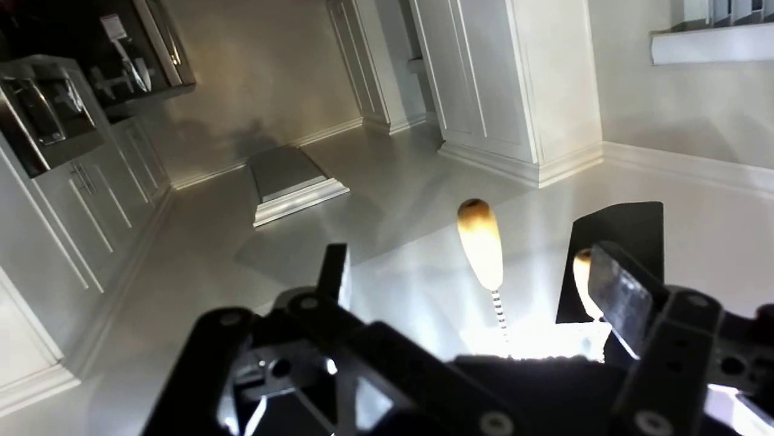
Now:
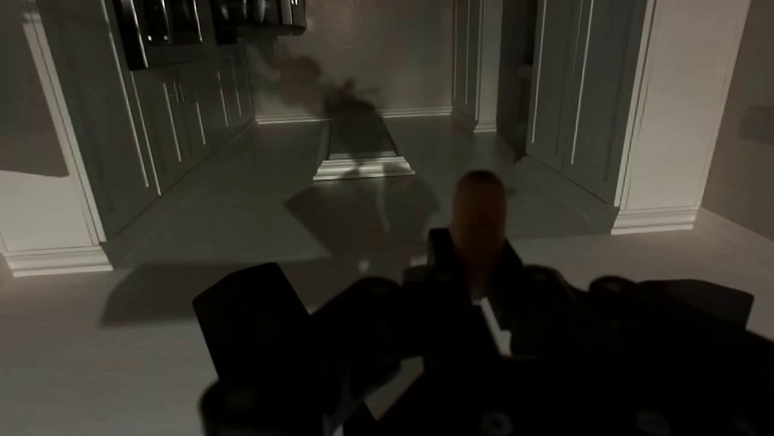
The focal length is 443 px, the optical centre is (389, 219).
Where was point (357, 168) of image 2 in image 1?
[293, 202]
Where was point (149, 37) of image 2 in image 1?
[40, 140]
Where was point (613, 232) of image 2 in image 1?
[540, 186]
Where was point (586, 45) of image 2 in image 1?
[464, 30]
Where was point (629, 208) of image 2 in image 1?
[546, 161]
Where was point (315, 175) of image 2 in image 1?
[255, 222]
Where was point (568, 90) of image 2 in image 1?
[461, 73]
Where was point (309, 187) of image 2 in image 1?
[253, 235]
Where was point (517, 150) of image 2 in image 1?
[435, 139]
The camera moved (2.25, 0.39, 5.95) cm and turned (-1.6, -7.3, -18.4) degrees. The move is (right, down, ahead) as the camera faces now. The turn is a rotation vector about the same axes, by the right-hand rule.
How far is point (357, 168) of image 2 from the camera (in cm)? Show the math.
In image 1: (293, 202)
Lens distortion: small
Corrected for the turn = (293, 202) rotated by (1.6, 7.3, 18.4) degrees = (362, 170)
Disparity in x = 362 − 357 = 5 px, too small to triangulate
Depth ≈ 252.2 cm
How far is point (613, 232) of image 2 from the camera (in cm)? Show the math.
In image 1: (540, 186)
Lens distortion: small
Corrected for the turn = (540, 186) rotated by (1.6, 7.3, 18.4) degrees = (610, 233)
Disparity in x = 610 − 613 = -3 px, too small to triangulate
Depth ≈ 174.9 cm
